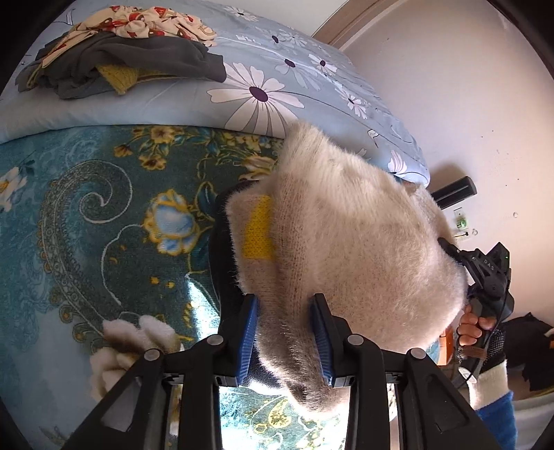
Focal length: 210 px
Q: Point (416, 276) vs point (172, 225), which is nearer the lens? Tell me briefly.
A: From the camera's viewpoint, the closer of point (416, 276) and point (172, 225) is point (416, 276).
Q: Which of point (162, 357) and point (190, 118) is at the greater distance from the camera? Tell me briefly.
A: Between point (162, 357) and point (190, 118), the object deeper in the scene is point (190, 118).
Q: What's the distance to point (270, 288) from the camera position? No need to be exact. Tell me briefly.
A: The z-distance from the camera to point (270, 288) is 13 centimeters.
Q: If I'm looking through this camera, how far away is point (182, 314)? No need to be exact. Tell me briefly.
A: The z-distance from the camera to point (182, 314) is 21 centimeters.
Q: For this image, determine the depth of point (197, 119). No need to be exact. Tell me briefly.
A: Point (197, 119) is at a depth of 28 centimeters.
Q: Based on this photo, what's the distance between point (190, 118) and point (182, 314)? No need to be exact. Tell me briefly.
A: Straight-line distance, point (190, 118) to point (182, 314): 28 centimeters.
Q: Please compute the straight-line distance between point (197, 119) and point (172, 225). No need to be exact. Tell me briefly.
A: distance from point (197, 119) to point (172, 225) is roughly 18 centimeters
